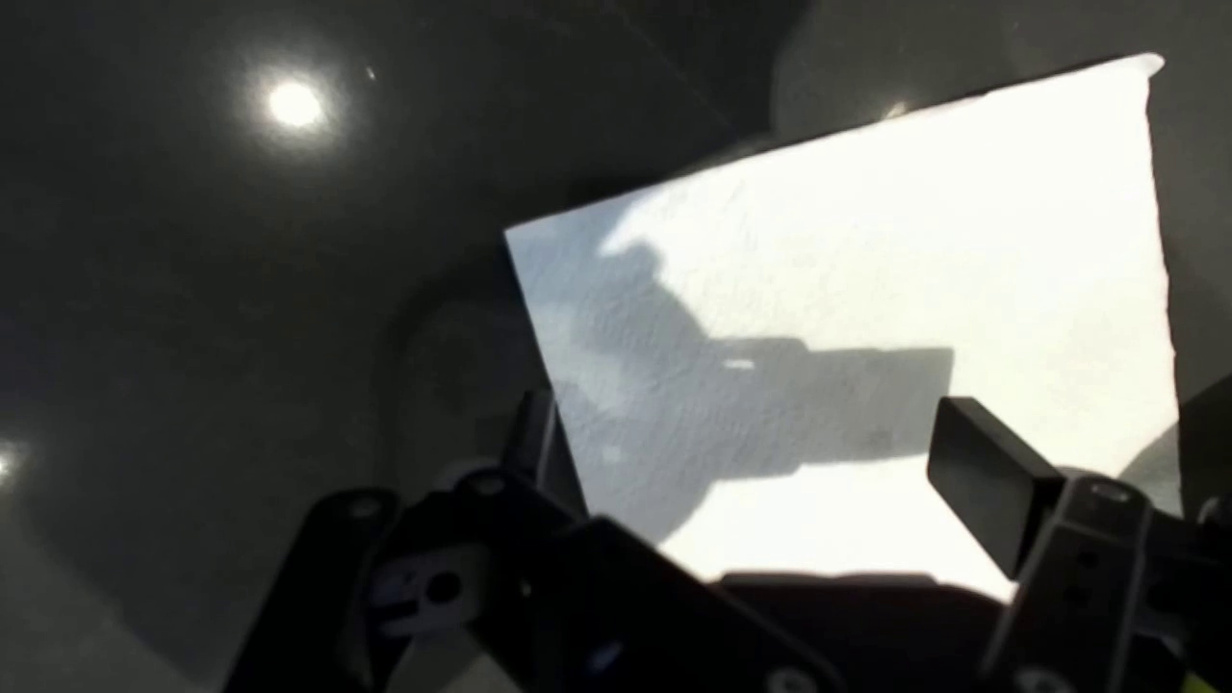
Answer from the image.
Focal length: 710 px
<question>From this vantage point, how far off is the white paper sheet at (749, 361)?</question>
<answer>17.8 centimetres.</answer>
